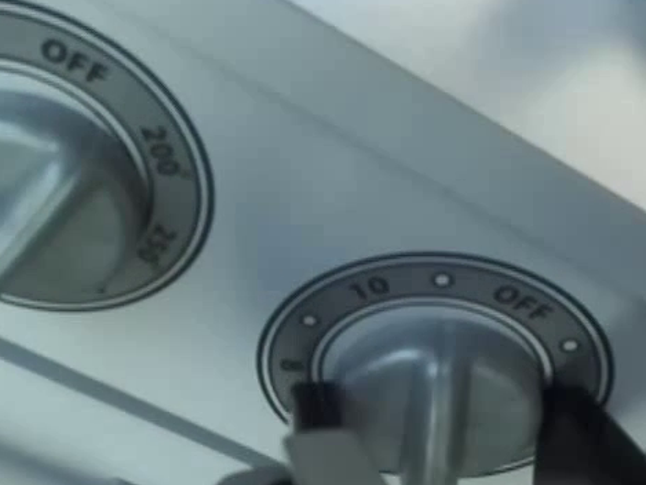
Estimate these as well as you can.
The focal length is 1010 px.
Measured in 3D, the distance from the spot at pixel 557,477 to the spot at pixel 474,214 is 5.0 cm.
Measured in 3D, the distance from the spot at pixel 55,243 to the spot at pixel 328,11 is 5.2 cm.
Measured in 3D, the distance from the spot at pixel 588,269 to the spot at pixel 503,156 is 2.3 cm.
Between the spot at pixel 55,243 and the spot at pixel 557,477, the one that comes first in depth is the spot at pixel 55,243.
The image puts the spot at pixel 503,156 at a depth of 13.3 cm.
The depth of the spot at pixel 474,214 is 14.6 cm.
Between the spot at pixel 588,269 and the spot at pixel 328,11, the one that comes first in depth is the spot at pixel 328,11.
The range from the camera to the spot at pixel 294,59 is 12.5 cm.
